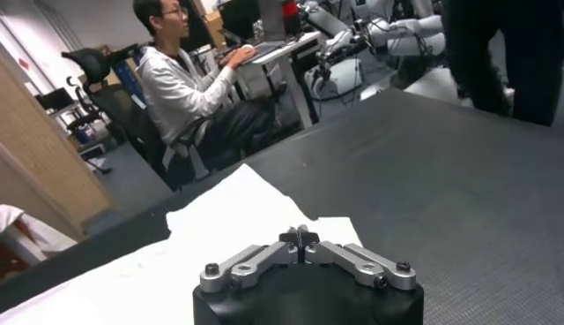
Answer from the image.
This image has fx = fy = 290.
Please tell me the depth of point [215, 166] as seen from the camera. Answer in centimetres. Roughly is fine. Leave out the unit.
159

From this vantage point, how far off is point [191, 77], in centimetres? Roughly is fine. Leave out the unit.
147

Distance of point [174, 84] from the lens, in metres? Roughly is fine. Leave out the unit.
1.35

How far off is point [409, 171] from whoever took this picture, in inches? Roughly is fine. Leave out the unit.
14

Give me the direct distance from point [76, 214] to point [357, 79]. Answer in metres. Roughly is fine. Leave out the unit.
2.62

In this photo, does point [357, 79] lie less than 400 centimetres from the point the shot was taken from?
yes

